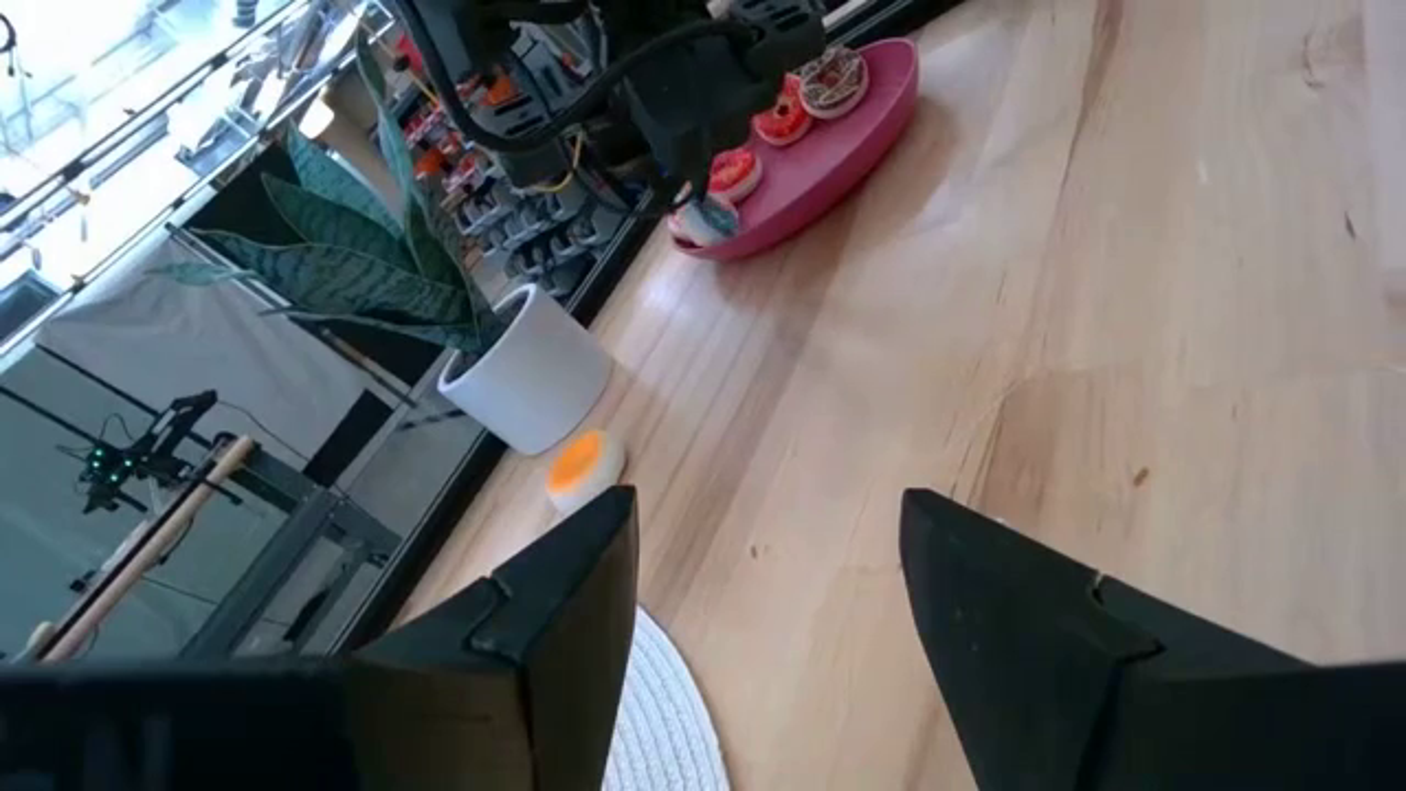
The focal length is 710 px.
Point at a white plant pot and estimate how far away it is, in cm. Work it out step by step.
Position in the image: (530, 387)
Edges: (485, 425), (574, 323)
Span in pixels = √((574 - 485)² + (425 - 323)²) = 135 px
Real span ≈ 8.8 cm
Distance from the camera = focal length × real span / span in pixels = 710 × 8.8 / 135 = 46.3 cm
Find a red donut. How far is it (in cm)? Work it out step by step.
Position in the image: (778, 132)
Edges: (767, 142), (801, 96)
Span in pixels = √((801 - 767)² + (142 - 96)²) = 57 px
Real span ≈ 4.0 cm
Distance from the camera = focal length × real span / span in pixels = 710 × 4.0 / 57 = 49.8 cm
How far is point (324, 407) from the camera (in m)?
3.86
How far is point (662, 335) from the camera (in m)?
0.47
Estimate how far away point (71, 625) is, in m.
1.93
